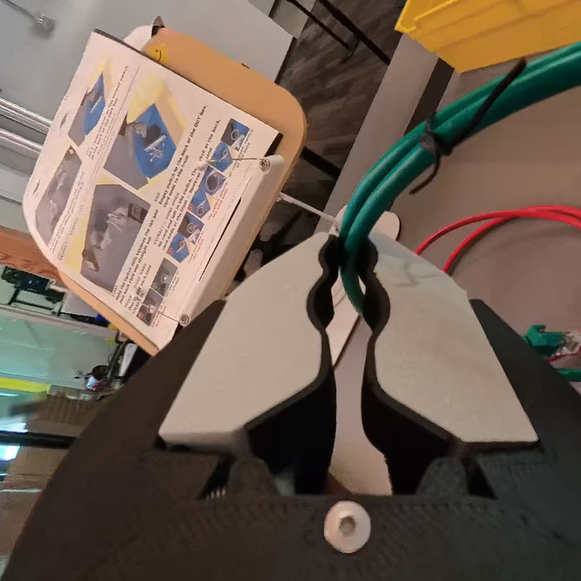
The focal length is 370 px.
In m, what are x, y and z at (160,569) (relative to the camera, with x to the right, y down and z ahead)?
(-0.015, 0.033, 0.051)

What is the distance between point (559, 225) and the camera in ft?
0.861

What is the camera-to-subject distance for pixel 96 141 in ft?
1.606

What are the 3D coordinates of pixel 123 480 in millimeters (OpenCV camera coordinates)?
(-24, 29, 65)

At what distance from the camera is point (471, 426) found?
0.204 ft

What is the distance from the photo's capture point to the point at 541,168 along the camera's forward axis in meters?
0.291

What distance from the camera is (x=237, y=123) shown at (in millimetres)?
405

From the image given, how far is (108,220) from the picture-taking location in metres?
0.490

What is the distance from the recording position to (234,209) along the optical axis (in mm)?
404

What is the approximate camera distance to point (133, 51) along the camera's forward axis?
0.457 metres

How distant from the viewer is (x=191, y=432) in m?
0.070
